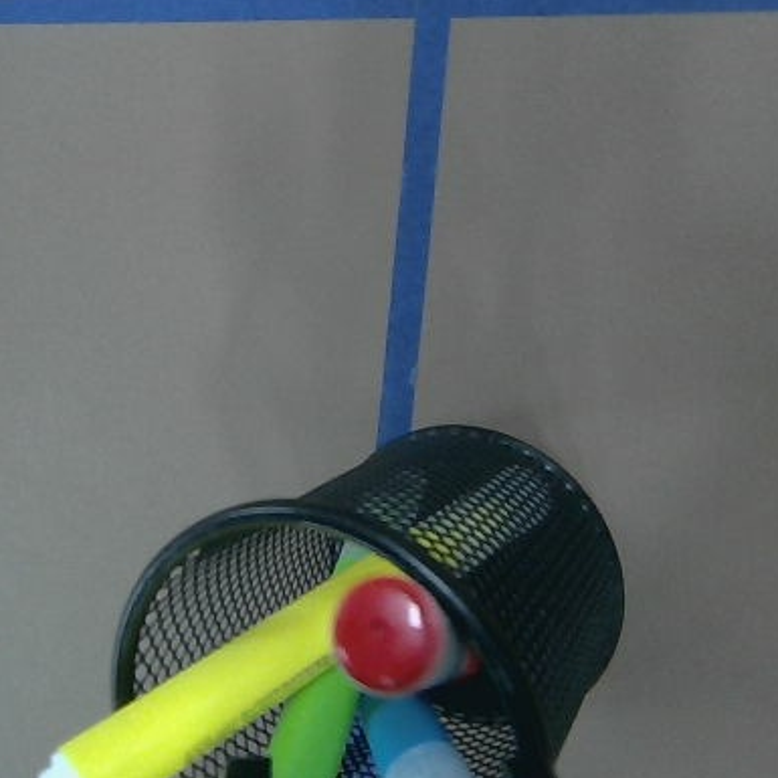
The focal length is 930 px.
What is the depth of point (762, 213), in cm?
21.6
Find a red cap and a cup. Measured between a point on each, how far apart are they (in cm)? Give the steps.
Red cap: at (389, 633), depth ~ 18.2 cm
Cup: at (546, 528), depth ~ 22.0 cm
Gap in the image plane ~ 4.2 cm
Depth gap = 22.0 - 18.2 = 3.8 cm
Straight-line distance = sqrt(gap in the image plane**2 + depth gap**2) = sqrt(4.2**2 + 3.8**2) = 5.7 cm
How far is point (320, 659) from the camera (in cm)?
19.4
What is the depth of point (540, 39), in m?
0.237
